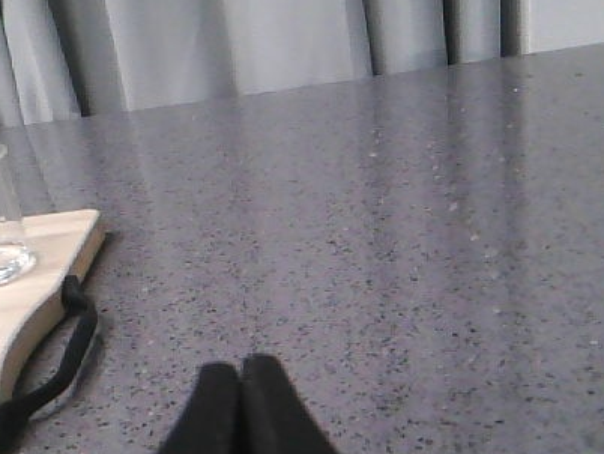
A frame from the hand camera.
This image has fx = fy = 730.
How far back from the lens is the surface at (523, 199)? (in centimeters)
That's 41.2 cm.
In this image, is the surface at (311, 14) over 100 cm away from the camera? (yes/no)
no
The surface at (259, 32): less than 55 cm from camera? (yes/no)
no
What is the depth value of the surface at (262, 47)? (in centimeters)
That's 72.2 cm.
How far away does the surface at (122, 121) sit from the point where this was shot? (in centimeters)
Maybe 69.3 cm.
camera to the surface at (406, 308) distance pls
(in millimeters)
Maybe 320 mm.
